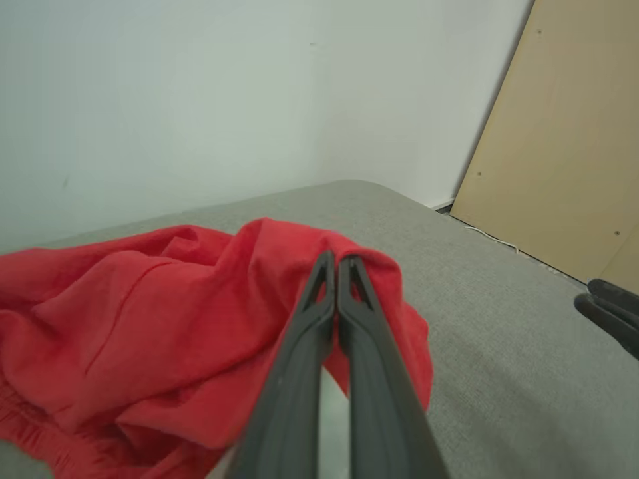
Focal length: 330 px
Q: Between point (632, 158) and point (540, 406), how far is it? In metres, please. Roughly is fine.
A: 0.99
Q: What's the distance to the wooden panel at (624, 146) from the camera position? In metres, please. Roughly is fine.
A: 0.85
Q: Kindly provide the distance between the wooden panel at (624, 146) and point (506, 180). In metres, please. Roughly is fine.
A: 0.35
Q: I want to know how far point (456, 56) is from the camera. In metres, please. Roughly is fine.
A: 0.93
Q: From the camera, how far is point (540, 406)? In metres, please. Roughly is fine.
A: 0.25
Q: Does point (506, 180) or point (196, 86) sit farther from the camera?
A: point (506, 180)
Q: Distance of point (361, 57) from the lens? In metres, please. Roughly is fine.
A: 0.68
